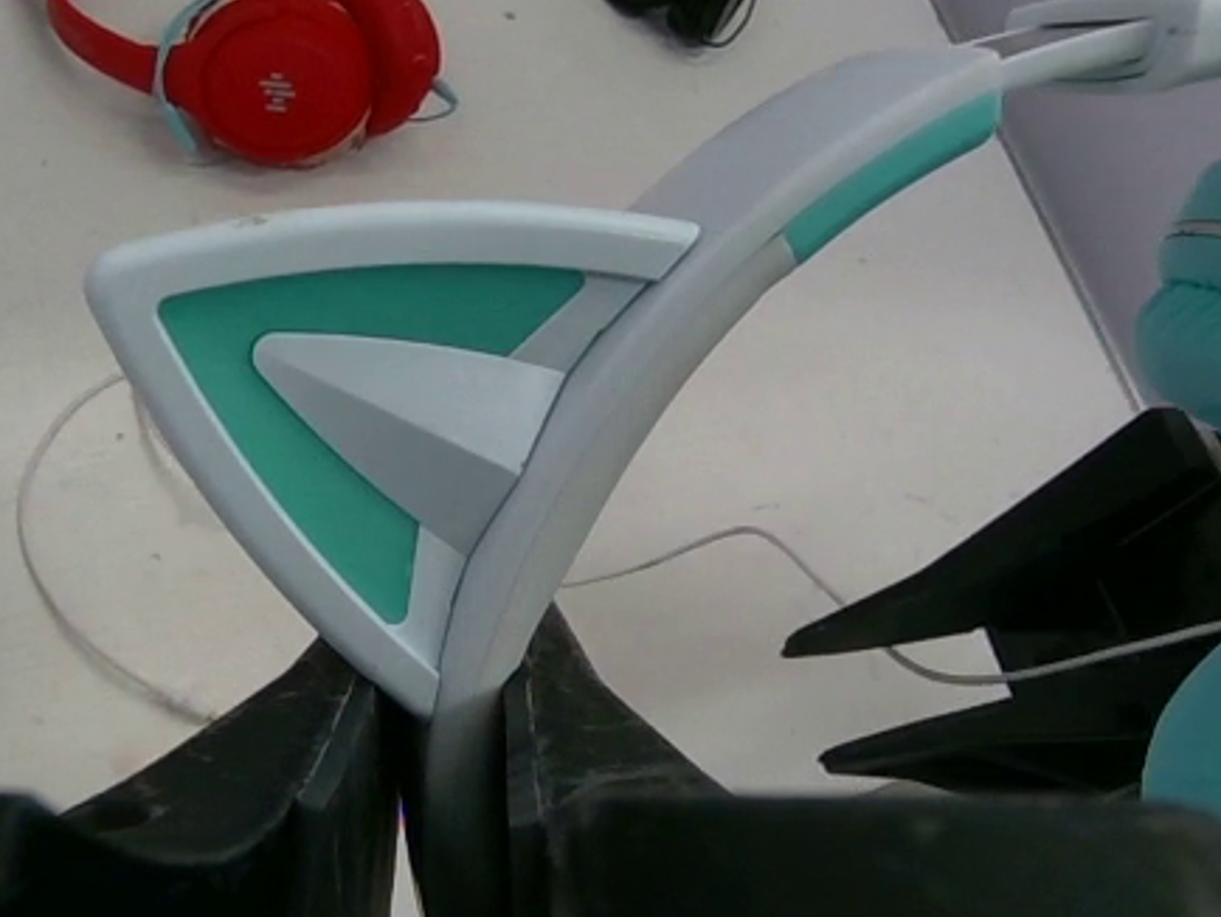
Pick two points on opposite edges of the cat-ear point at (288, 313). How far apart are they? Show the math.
True span ≈ 3.6 cm
Endpoints: (158, 239), (529, 452)
Span in the image = √((529 - 158)² + (452 - 239)²) = 428 px
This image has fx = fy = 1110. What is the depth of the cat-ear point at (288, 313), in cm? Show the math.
Depth = focal length · true span / span in the image = 1110 · 3.6 / 428 = 9.3 cm
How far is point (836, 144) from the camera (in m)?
0.09
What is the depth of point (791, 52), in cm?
75.1
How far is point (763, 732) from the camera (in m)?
0.55
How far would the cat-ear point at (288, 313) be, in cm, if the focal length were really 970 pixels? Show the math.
Depth = focal length · true span / span in the image = 970 · 3.6 / 428 = 8.2 cm
